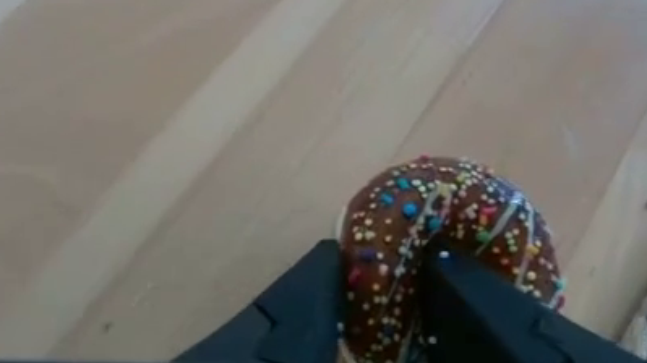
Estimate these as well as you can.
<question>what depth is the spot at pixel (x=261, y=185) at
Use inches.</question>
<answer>4.5 in</answer>
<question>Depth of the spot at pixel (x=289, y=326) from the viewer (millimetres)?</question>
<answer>68 mm</answer>
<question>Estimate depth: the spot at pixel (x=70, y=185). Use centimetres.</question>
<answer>10.7 cm</answer>
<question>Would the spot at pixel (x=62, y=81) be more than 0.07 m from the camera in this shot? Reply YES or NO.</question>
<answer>YES</answer>
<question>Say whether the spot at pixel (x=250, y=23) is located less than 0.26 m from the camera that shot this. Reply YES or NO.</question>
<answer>YES</answer>
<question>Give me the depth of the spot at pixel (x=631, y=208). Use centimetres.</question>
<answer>12.4 cm</answer>
